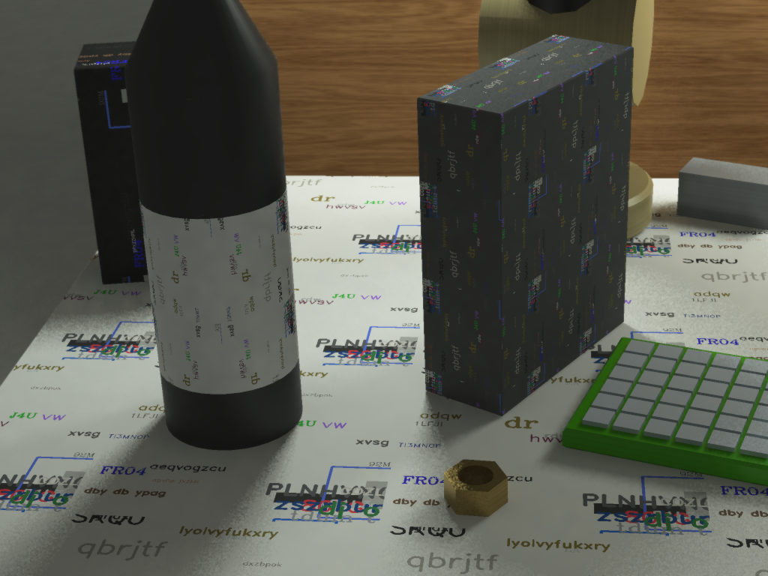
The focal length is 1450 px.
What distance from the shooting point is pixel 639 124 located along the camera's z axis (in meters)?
1.584

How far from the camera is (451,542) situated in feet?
2.631

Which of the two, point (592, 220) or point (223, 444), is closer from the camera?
point (223, 444)

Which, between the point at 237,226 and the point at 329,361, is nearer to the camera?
the point at 237,226

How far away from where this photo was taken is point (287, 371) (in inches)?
35.41

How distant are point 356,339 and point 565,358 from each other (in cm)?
15.1

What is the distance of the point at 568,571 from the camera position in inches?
30.47

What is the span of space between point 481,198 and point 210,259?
0.165 metres

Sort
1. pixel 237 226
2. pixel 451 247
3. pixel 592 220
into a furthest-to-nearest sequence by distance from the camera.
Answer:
pixel 592 220
pixel 451 247
pixel 237 226

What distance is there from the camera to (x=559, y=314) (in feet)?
3.118

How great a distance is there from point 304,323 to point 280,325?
0.168 m

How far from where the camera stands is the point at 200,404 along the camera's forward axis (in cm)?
88.6

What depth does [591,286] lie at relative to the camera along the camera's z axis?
0.977 metres

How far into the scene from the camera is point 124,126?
1069mm

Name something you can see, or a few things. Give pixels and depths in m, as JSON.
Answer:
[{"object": "nut", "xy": [475, 487], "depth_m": 0.819}]

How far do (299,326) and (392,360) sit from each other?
87mm

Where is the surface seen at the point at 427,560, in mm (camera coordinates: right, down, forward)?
(24, 148, 788)

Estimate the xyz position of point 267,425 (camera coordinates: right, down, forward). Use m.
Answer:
(-0.072, 0.085, 0.899)
